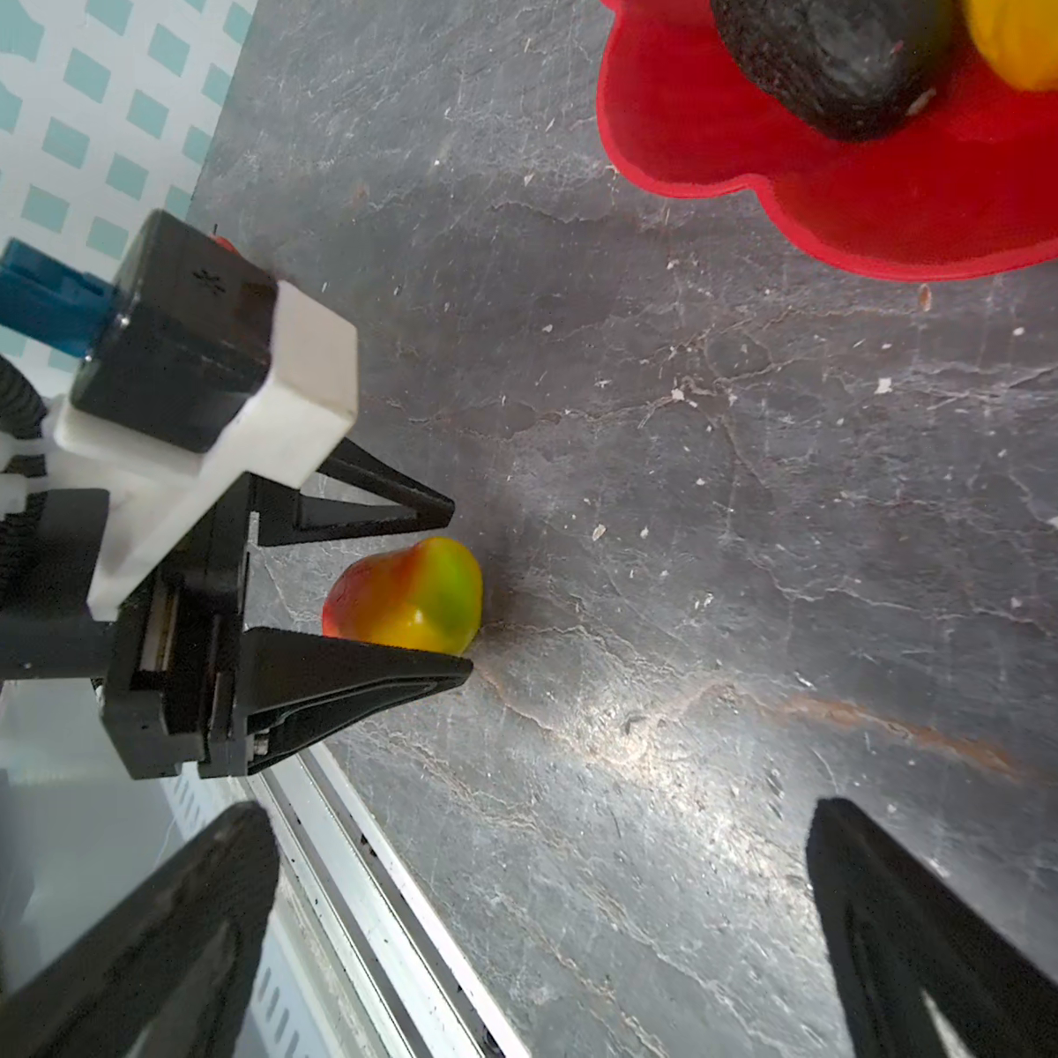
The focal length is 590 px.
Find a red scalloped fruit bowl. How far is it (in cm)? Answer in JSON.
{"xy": [970, 156], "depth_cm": 16.2}
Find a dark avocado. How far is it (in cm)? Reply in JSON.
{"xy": [846, 60], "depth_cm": 15.7}
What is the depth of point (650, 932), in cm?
18.6
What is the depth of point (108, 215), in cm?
59.0
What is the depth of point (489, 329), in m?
0.279
